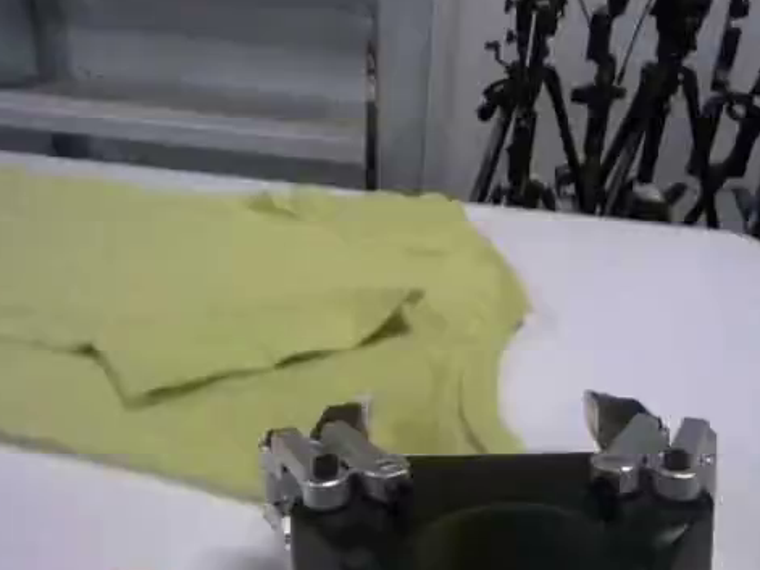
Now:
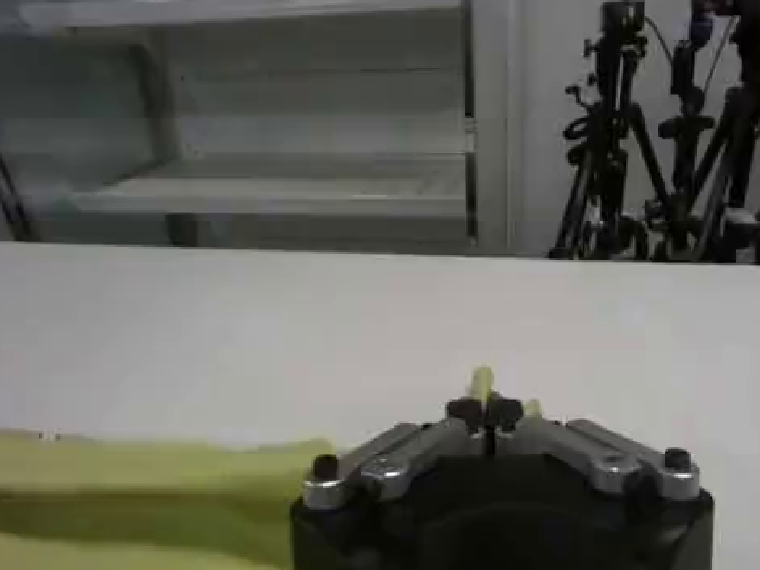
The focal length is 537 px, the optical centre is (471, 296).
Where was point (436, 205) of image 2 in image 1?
[336, 148]
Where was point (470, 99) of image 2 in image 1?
[374, 39]
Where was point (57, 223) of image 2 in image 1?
out of view
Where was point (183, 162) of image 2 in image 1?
[71, 81]
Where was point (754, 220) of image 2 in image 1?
[661, 197]
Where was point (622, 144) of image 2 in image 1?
[536, 106]
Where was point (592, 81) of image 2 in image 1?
[512, 39]
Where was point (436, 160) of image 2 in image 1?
[352, 108]
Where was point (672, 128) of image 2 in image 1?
[585, 94]
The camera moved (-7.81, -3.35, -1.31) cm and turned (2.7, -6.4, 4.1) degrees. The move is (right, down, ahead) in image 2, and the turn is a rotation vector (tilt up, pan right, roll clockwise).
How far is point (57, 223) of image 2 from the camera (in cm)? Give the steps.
In image 1: out of view, so can't triangulate
Estimated depth ≈ 115.4 cm
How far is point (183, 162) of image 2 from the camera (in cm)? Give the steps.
In image 1: (71, 81)
Lens distortion: small
With the camera's turn undone = (71, 81) rotated by (-2.7, 6.4, -4.1) degrees = (151, 148)
Disparity in x = 151 - 183 = -32 px
Pixels from centre = 151 - 471 = -320 px
Depth = (focal length * move right - pixels from centre * move ahead) / disparity = (537 * (-7.81) - (-320) * (-1.31)) / (-32) = (-4193.97 - 419.2) / (-32) = -4613.17 / (-32) = 144.2 cm
